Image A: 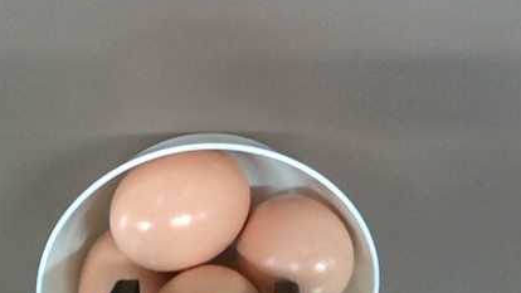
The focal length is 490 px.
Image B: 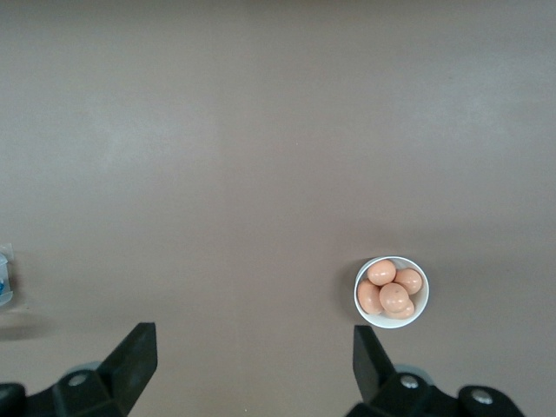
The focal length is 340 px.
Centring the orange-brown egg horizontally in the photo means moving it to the left.
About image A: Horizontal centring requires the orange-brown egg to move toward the right.
